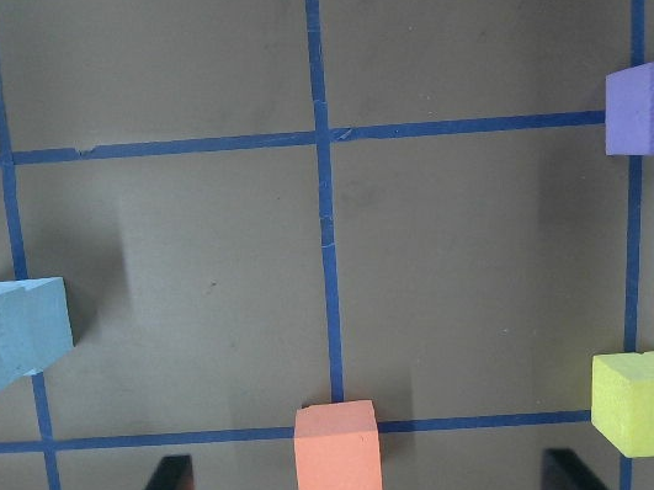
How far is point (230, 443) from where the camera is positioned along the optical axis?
47.2 centimetres

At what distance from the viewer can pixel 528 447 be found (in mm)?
469

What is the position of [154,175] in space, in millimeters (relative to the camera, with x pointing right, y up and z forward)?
(-133, 54, 439)

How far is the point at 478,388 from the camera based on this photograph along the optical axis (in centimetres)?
46.2

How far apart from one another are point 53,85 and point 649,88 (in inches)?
16.50

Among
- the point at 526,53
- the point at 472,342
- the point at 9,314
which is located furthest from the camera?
the point at 472,342

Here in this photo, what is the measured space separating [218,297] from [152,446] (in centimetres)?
14.2

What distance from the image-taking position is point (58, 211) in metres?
0.444

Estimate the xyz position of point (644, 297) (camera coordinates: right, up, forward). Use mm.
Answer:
(251, -41, 449)

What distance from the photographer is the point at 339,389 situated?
464mm

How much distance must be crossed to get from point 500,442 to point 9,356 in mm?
378

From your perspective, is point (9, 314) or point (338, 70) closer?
point (9, 314)

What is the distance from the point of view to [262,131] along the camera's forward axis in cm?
43.4

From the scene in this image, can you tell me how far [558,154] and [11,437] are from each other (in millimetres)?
499

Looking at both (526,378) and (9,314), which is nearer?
(9,314)

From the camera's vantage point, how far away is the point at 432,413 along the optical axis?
466mm

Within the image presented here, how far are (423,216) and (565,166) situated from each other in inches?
4.49

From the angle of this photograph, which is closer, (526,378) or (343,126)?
(343,126)

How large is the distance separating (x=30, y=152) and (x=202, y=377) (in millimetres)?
221

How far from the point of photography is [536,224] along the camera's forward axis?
17.41 inches

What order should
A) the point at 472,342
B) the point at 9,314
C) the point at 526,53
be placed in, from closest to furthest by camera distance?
the point at 9,314, the point at 526,53, the point at 472,342

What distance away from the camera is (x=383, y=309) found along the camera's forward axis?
0.454 meters

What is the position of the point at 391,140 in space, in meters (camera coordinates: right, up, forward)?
(0.049, 0.079, 0.434)
